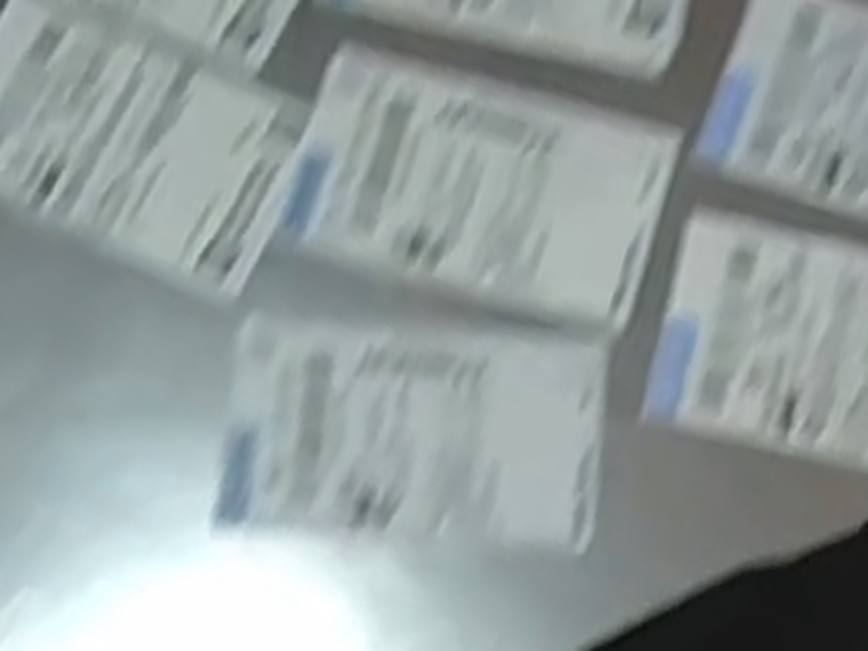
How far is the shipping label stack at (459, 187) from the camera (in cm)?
54.7
